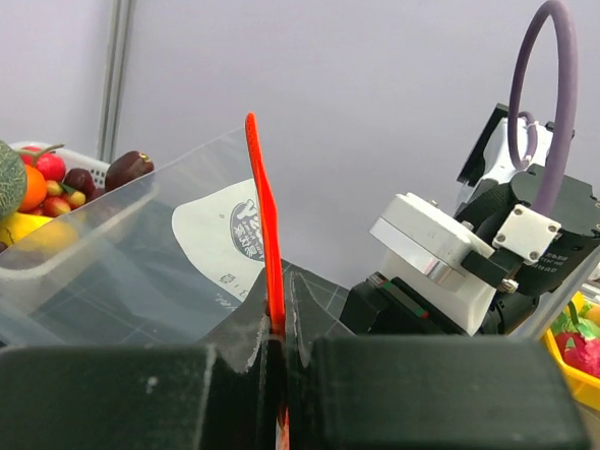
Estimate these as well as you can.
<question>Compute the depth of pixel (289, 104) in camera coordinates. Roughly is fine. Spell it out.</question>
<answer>seventy-nine centimetres</answer>
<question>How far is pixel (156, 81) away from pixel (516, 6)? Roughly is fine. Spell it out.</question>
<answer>sixty-nine centimetres</answer>
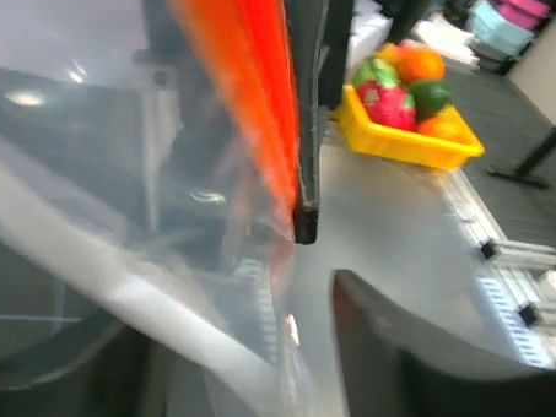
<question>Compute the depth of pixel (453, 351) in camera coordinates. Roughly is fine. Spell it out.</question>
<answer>eight centimetres</answer>
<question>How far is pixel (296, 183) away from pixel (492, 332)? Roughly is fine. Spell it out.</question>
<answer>sixty-one centimetres</answer>
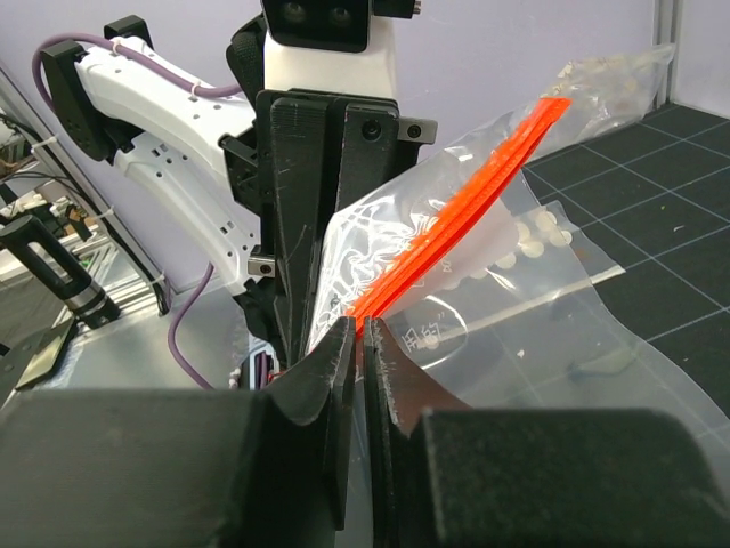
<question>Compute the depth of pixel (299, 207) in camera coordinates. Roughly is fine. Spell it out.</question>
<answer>eighteen centimetres</answer>
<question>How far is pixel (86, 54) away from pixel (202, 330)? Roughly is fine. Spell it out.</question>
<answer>forty-six centimetres</answer>
